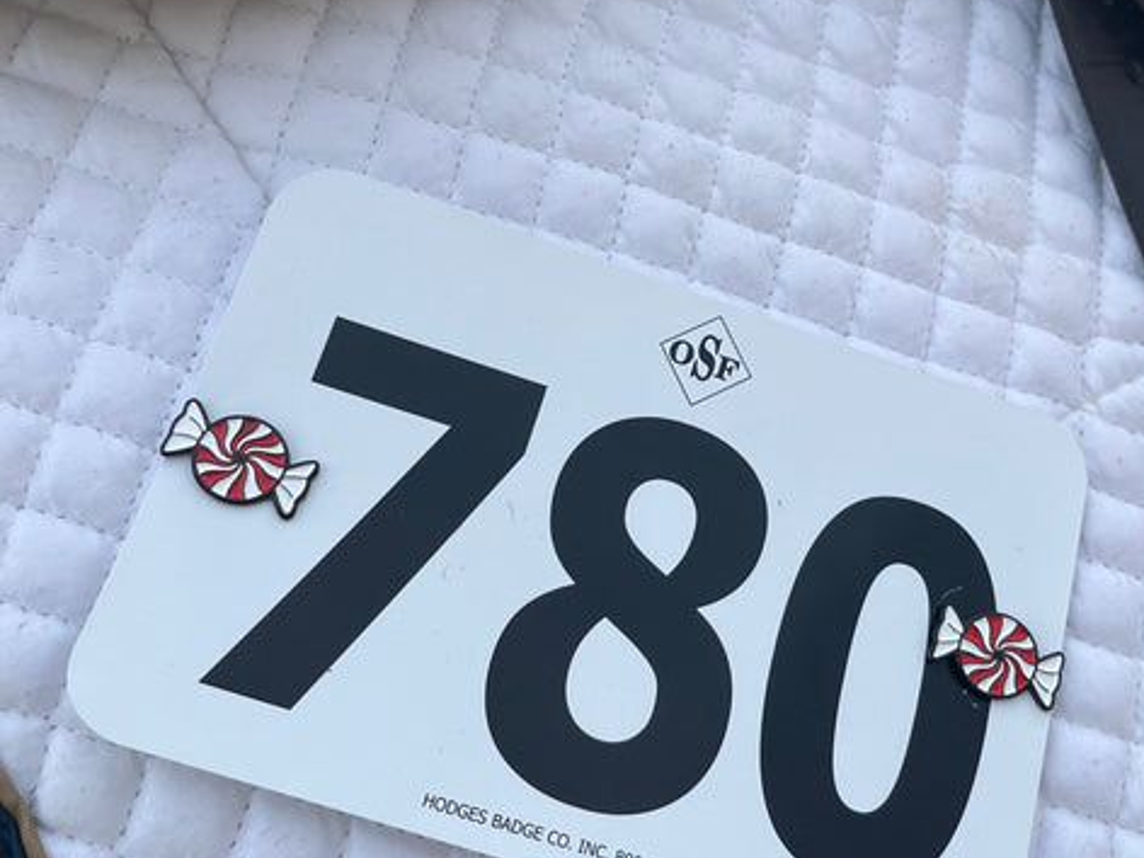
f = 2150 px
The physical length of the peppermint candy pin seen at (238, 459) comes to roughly 27 mm.
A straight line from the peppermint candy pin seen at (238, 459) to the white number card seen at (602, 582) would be 70 mm long.
